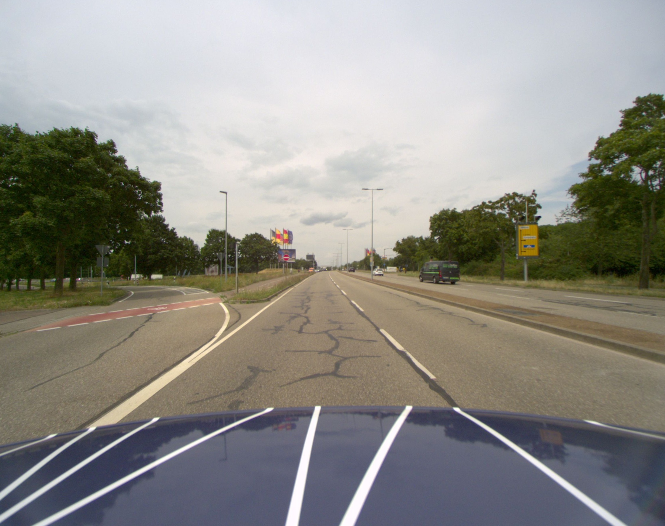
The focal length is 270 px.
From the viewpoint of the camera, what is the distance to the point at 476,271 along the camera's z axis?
147 ft

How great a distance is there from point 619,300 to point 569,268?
14.7 meters

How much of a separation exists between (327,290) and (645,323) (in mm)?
16547

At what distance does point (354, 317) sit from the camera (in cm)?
973

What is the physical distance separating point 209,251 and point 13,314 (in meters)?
64.0

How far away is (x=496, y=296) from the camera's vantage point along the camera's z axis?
668 inches

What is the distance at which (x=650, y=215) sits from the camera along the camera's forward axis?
16.1 metres

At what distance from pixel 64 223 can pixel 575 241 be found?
4450cm

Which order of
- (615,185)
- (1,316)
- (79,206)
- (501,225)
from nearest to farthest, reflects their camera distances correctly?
(1,316)
(79,206)
(615,185)
(501,225)

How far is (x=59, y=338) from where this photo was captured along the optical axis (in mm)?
7139

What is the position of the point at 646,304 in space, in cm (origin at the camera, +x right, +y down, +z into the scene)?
(1546, 210, 1419)

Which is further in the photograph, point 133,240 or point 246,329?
point 133,240

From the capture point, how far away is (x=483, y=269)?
43.5m

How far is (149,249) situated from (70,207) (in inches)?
1819

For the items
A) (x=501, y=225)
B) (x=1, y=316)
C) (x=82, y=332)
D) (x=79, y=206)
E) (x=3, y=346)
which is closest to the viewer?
(x=3, y=346)

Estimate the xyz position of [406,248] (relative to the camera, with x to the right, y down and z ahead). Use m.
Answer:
(16.34, -3.22, 62.19)

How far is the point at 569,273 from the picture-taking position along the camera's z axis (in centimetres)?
2826

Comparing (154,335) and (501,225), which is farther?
(501,225)

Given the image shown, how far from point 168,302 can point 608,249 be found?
4315cm

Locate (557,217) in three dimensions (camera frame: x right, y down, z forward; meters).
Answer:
(24.92, -5.05, 31.80)

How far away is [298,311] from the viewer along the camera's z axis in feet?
34.5

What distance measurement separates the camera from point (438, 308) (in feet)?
37.0

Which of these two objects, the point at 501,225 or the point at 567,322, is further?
the point at 501,225
